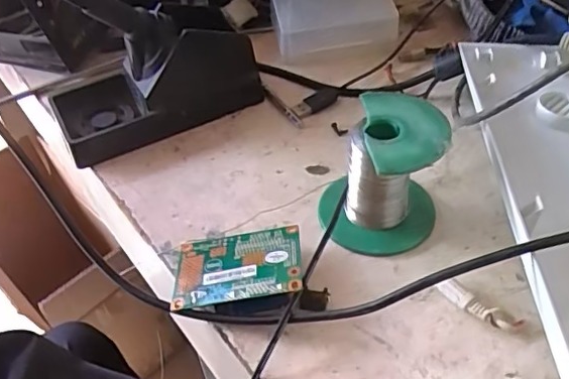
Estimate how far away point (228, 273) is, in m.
0.313
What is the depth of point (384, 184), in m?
0.293
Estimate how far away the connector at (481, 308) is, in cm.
29.3
